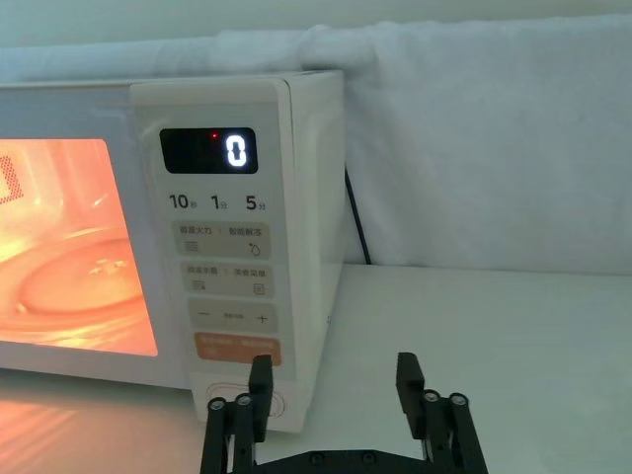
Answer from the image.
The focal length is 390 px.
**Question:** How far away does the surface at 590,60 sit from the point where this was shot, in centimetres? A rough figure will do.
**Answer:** 40

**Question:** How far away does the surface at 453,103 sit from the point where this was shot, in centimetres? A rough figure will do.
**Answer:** 44

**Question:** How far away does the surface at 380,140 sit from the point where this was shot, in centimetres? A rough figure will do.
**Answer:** 47

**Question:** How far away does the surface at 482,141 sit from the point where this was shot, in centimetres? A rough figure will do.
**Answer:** 45

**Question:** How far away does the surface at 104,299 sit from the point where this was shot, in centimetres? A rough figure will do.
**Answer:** 39

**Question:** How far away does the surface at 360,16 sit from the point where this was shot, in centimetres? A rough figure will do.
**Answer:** 46

